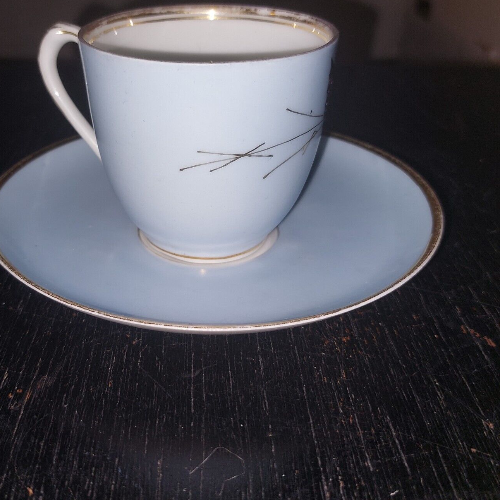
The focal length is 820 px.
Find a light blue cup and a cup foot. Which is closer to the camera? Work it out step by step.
Light blue cup: pixel (202, 119), depth: about 21.6 cm
Cup foot: pixel (212, 260), depth: about 24.7 cm
Depths: 21.6 < 24.7
Closer to the camera: light blue cup
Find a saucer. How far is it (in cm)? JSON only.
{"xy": [256, 294], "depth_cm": 22.8}
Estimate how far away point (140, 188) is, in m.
0.24
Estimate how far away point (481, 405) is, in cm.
20.7
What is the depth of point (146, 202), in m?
0.24
